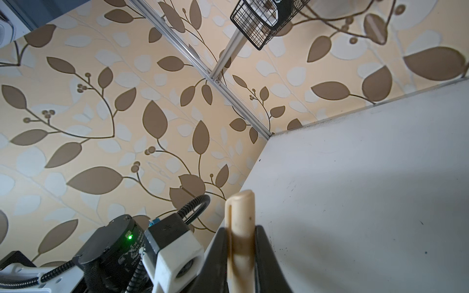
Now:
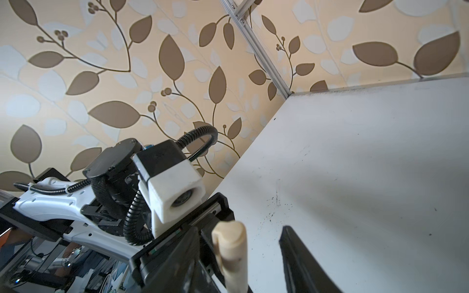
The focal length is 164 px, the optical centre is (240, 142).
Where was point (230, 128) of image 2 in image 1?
[217, 177]
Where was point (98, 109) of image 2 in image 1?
[78, 177]
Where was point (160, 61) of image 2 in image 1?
[143, 124]
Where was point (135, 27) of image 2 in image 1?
[120, 98]
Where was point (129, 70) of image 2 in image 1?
[113, 136]
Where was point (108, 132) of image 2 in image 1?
[87, 201]
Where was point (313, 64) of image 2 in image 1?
[283, 107]
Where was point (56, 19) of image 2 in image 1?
[45, 101]
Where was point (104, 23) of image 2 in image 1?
[91, 99]
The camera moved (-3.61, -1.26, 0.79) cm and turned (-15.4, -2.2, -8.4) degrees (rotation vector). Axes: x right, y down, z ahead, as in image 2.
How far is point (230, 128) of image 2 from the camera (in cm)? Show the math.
Same point in image 1: (217, 177)
Lens distortion: small
Without the rotation = (217, 177) rotated by (15.4, 2.2, 8.4) degrees = (222, 129)
Parallax in x = 222 − 230 = -8 px, too small to triangulate
Depth by eye ≈ 81.1 cm
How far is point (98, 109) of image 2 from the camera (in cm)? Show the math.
Same point in image 1: (78, 177)
Lens distortion: small
Without the rotation = (78, 177) rotated by (15.4, 2.2, 8.4) degrees = (90, 109)
Parallax in x = 90 − 98 = -8 px, too small to triangulate
Depth by eye ≈ 59.0 cm
